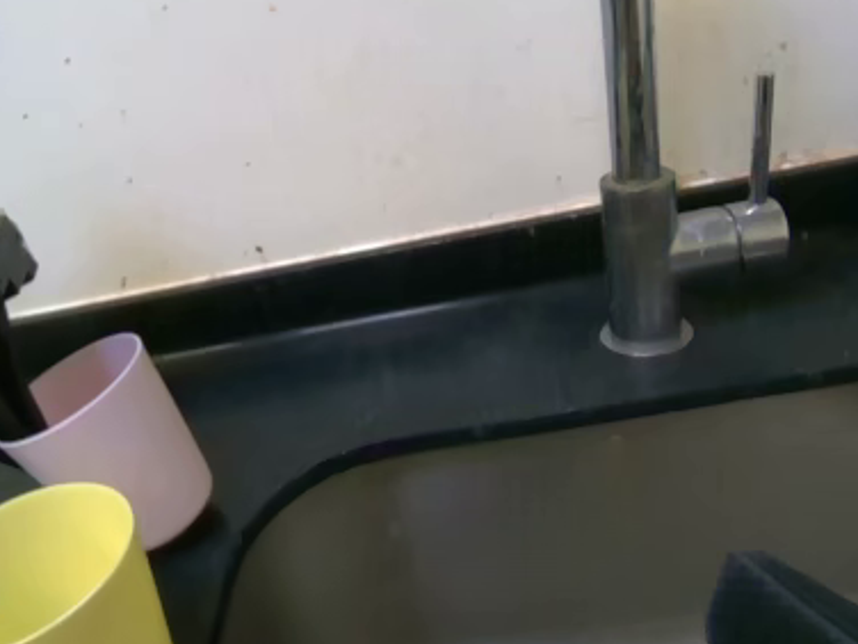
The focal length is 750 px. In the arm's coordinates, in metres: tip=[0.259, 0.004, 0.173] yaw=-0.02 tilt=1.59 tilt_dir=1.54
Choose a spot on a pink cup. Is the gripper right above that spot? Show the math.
Pink cup: at (115, 437)
Going straight down, the gripper lands: below the picture
Error right in the picture ≈ -0.126 m
Error up in the picture ≈ 0.181 m
Picture right, in the arm's axes = (cos(yaw), sin(yaw)) = (cos(-0.02), sin(-0.02)) = (1.000, -0.020)
Picture up, in the arm's axes = (-sin(yaw), cos(yaw)) = (0.020, 1.000)
Move = error right × picture right + error up × picture up = -0.126 × (1.000, -0.020) + 0.181 × (0.020, 1.000) = (-0.122, 0.184) m
New position = tip + move = (0.259, 0.004) + (-0.122, 0.184) = (0.137, 0.188) m
Distance to move = √((-0.122)² + 0.184²) = 0.221 m
Lined up (within 0.02 m)? 0.221 ≥ 0.02, so no
